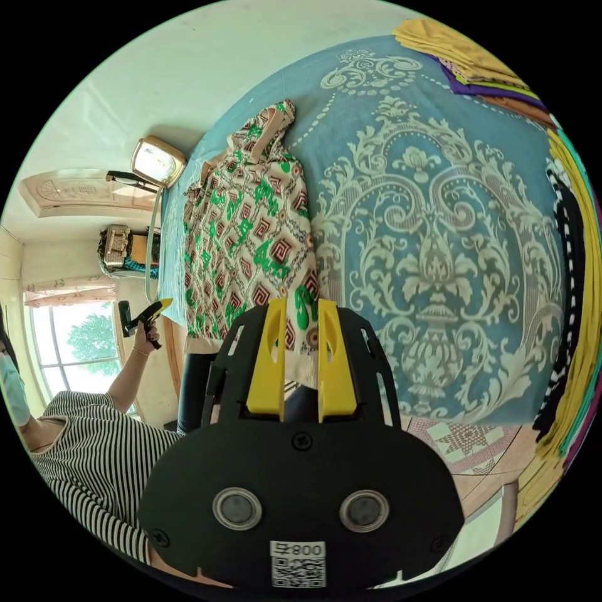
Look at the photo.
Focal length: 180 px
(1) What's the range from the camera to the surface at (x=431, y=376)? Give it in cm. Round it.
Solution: approximately 17cm
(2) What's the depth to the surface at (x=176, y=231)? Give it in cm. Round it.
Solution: approximately 75cm
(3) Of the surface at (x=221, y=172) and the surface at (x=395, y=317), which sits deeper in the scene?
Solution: the surface at (x=221, y=172)
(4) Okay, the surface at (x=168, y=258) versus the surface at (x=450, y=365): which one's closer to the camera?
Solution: the surface at (x=450, y=365)
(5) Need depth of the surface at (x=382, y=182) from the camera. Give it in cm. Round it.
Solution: approximately 19cm
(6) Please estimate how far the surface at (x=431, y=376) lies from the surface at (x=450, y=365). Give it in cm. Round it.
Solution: approximately 3cm
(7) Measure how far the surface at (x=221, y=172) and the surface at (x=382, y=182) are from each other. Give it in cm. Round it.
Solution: approximately 52cm
